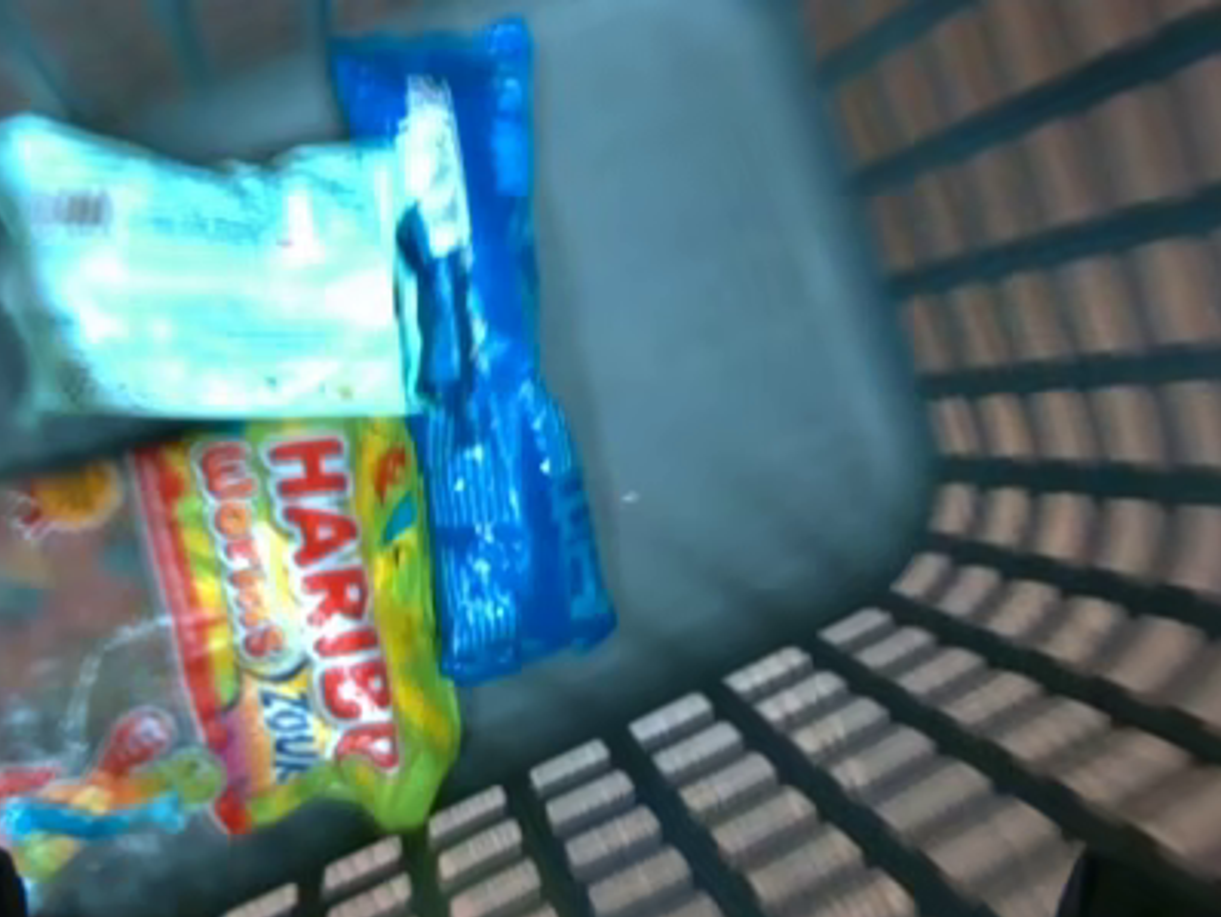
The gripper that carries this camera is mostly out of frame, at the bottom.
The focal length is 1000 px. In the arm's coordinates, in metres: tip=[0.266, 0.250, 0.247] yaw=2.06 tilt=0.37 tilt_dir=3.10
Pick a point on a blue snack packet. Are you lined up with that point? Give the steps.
Blue snack packet: pixel (431, 90)
Spot straight below the gripper: (387, 566)
Error right in the picture ~ 0.015 m
Error up in the picture ~ 0.145 m
Picture right, in the arm's axes = (cos(yaw), sin(yaw)) = (cos(2.06), sin(2.06)) = (-0.470, 0.883)
Picture up, in the arm's axes = (-sin(yaw), cos(yaw)) = (-0.883, -0.470)
Move = error right * picture right + error up * picture up = 0.015 * (-0.470, 0.883) + 0.145 * (-0.883, -0.470) = (-0.135, -0.055) m
New position = tip + move = (0.266, 0.250) + (-0.135, -0.055) = (0.131, 0.195) m
Length of the move = sqrt((-0.135)**2 + (-0.055)**2) = 0.146 m
Lined up (within 0.02 m)? 0.146 >= 0.02, so no
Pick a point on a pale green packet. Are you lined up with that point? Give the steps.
Pale green packet: pixel (197, 280)
Spot straight below the gripper: (387, 566)
Error right in the picture ~ -0.054 m
Error up in the picture ~ 0.085 m
Picture right, in the arm's axes = (cos(yaw), sin(yaw)) = (cos(2.06), sin(2.06)) = (-0.470, 0.883)
Picture up, in the arm's axes = (-sin(yaw), cos(yaw)) = (-0.883, -0.470)
Move = error right * picture right + error up * picture up = -0.054 * (-0.470, 0.883) + 0.085 * (-0.883, -0.470) = (-0.050, -0.088) m
New position = tip + move = (0.266, 0.250) + (-0.050, -0.088) = (0.216, 0.162) m
Length of the move = sqrt((-0.050)**2 + (-0.088)**2) = 0.101 m
Lined up (within 0.02 m)? 0.101 >= 0.02, so no
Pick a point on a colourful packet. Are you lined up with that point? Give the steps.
Colourful packet: pixel (124, 639)
Spot straight below the gripper: (387, 566)
Error right in the picture ~ -0.080 m
Error up in the picture ~ -0.021 m
Picture right, in the arm's axes = (cos(yaw), sin(yaw)) = (cos(2.06), sin(2.06)) = (-0.470, 0.883)
Picture up, in the arm's axes = (-sin(yaw), cos(yaw)) = (-0.883, -0.470)
Move = error right * picture right + error up * picture up = -0.080 * (-0.470, 0.883) + (-0.021) * (-0.883, -0.470) = (0.056, -0.061) m
New position = tip + move = (0.266, 0.250) + (0.056, -0.061) = (0.322, 0.189) m
Length of the move = sqrt(0.056**2 + (-0.061)**2) = 0.083 m
Lined up (within 0.02 m)? 0.083 >= 0.02, so no
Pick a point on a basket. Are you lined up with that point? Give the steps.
Basket: pixel (928, 581)
Spot straight below the gripper: (387, 566)
Error right in the picture ~ 0.186 m
Error up in the picture ~ -0.010 m
Picture right, in the arm's axes = (cos(yaw), sin(yaw)) = (cos(2.06), sin(2.06)) = (-0.470, 0.883)
Picture up, in the arm's axes = (-sin(yaw), cos(yaw)) = (-0.883, -0.470)
Move = error right * picture right + error up * picture up = 0.186 * (-0.470, 0.883) + (-0.010) * (-0.883, -0.470) = (-0.079, 0.169) m
New position = tip + move = (0.266, 0.250) + (-0.079, 0.169) = (0.187, 0.419) m
Length of the move = sqrt((-0.079)**2 + 0.169**2) = 0.187 m
Lined up (within 0.02 m)? 0.187 >= 0.02, so no
